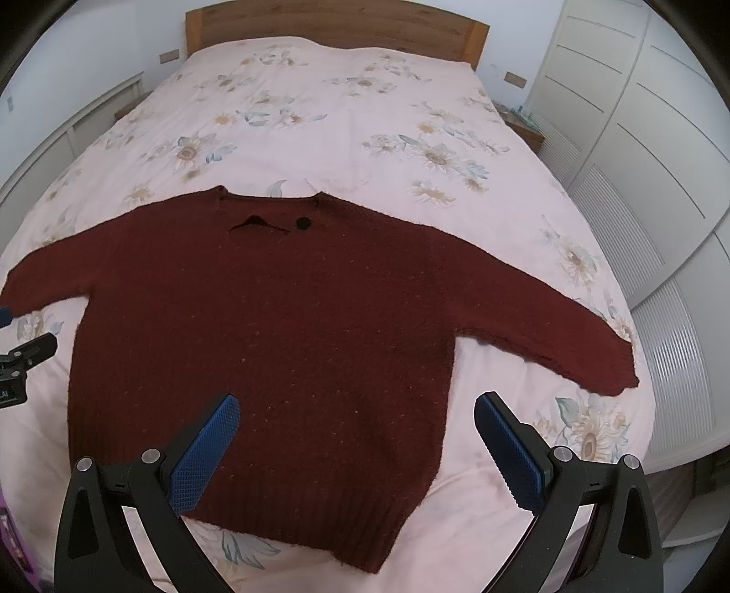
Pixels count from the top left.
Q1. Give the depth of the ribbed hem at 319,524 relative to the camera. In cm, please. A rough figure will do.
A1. 20 centimetres.

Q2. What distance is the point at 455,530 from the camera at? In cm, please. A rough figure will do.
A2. 21 centimetres.

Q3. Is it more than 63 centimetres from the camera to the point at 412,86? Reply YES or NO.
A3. YES.

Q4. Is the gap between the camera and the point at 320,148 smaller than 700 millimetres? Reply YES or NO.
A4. YES.

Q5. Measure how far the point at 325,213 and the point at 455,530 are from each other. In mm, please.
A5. 424 millimetres.

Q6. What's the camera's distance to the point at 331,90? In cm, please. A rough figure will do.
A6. 72 centimetres.

